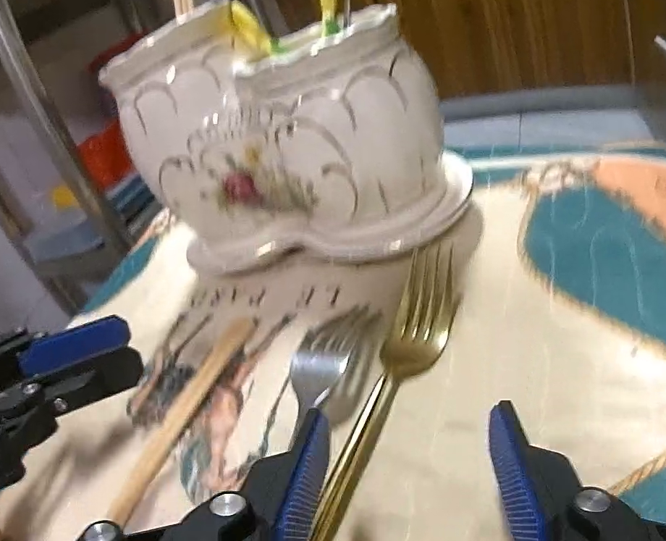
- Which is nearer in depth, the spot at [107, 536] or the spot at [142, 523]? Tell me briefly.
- Going with the spot at [107, 536].
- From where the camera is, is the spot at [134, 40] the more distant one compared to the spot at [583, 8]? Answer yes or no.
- No
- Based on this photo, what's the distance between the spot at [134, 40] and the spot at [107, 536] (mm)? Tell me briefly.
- Close to 1023 mm.
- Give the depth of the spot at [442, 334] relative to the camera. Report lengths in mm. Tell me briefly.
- Somewhere near 178 mm.
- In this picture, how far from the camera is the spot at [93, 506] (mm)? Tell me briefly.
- 177 mm.
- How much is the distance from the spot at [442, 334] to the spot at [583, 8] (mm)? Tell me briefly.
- The distance is about 1467 mm.
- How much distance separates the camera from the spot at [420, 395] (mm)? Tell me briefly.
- It's about 161 mm away.
